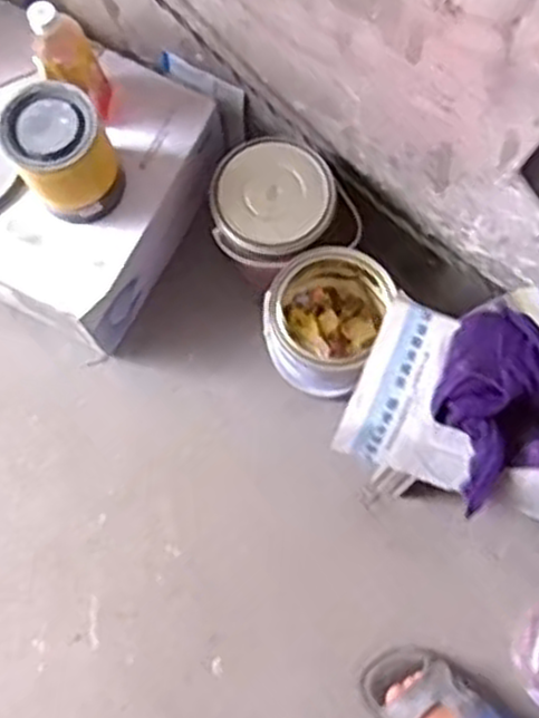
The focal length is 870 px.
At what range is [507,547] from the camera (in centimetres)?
115.7

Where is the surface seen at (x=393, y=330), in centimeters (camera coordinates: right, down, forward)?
(13.8, -3.1, 95.6)

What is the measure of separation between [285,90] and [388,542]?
592mm

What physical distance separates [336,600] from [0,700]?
438 mm

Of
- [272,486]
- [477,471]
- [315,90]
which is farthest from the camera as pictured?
[272,486]

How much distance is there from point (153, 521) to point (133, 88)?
571mm

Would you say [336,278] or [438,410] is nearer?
[438,410]

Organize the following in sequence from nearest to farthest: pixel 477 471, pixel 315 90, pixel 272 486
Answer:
1. pixel 477 471
2. pixel 315 90
3. pixel 272 486

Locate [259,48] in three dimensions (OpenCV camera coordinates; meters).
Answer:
(-0.011, -0.367, 1.034)

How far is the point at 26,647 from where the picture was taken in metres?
1.13

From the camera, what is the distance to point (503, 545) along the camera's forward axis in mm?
1159

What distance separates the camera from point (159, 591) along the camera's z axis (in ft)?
3.73

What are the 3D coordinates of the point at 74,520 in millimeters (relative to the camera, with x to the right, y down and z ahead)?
(-257, 214, 1168)

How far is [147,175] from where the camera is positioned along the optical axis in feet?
3.67

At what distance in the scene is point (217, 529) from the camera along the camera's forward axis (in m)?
1.16

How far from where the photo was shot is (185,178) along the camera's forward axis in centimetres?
114.5

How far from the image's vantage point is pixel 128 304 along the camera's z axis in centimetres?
116.4

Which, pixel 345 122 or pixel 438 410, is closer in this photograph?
pixel 438 410

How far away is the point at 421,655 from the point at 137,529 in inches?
15.75

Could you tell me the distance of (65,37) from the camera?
1.00 m

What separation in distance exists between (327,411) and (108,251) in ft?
1.16

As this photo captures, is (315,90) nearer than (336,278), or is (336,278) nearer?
(315,90)

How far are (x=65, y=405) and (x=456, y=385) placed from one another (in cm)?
56.7
